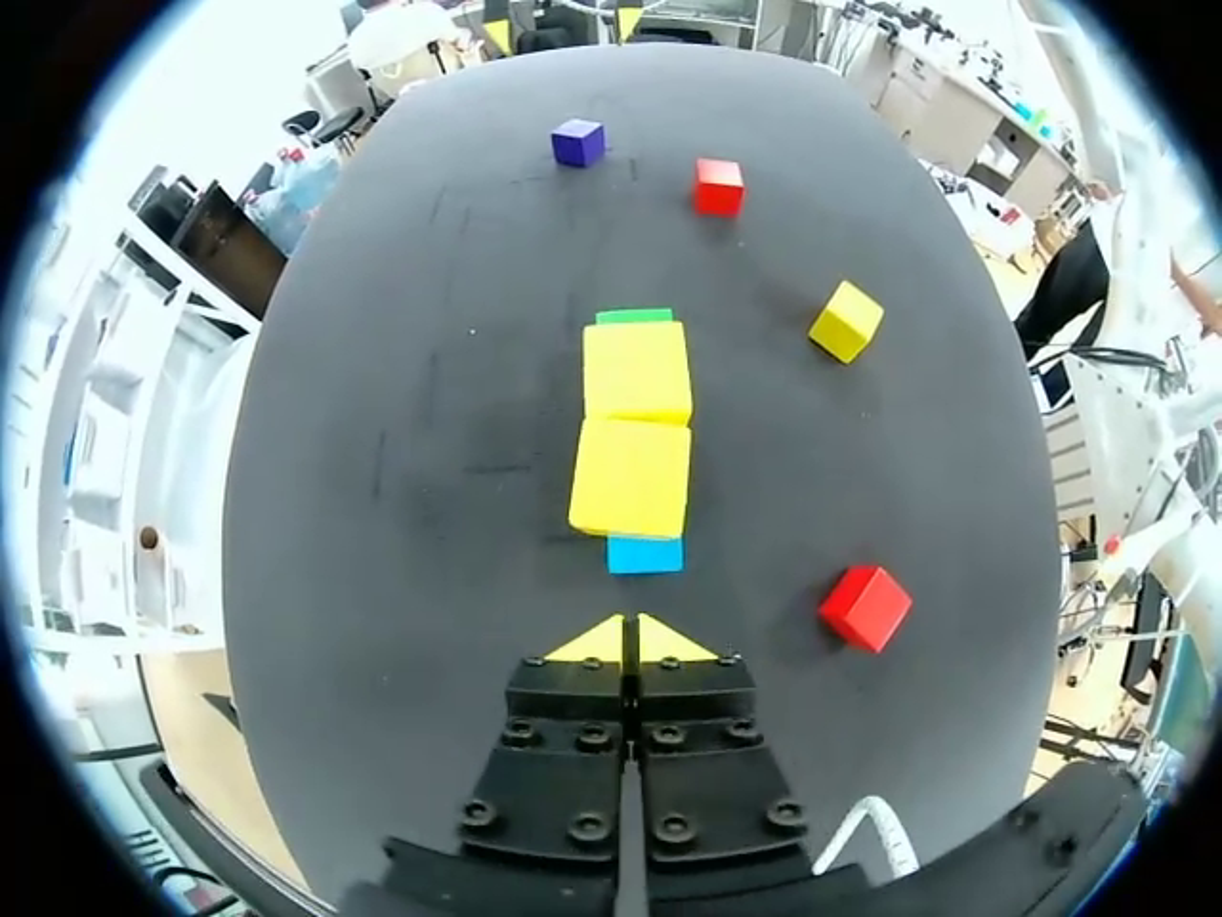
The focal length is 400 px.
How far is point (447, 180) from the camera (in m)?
0.261
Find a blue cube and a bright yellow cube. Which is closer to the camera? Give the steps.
Blue cube: at (579, 142), depth ~ 22.9 cm
Bright yellow cube: at (634, 363), depth ~ 11.7 cm
Depths: 11.7 < 22.9
Answer: bright yellow cube
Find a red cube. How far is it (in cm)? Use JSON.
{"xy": [718, 180], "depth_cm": 21.1}
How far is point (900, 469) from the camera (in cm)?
19.6
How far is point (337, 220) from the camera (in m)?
0.261
